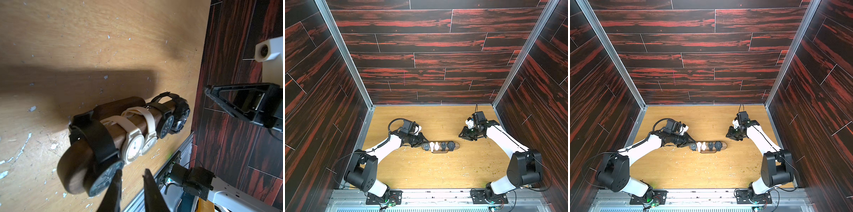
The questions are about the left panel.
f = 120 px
How far ahead, along the approach direction, is the watch at pixel [103, 141] from the gripper fingers? Roughly is fine. -> ~2 centimeters
In the left-right direction, how far is the stand at pixel [74, 174] from the fingers? Roughly is fine. -> 4 centimeters left
am I lined up on the watch at pixel [103, 141] to within 1.5 centimeters -> no
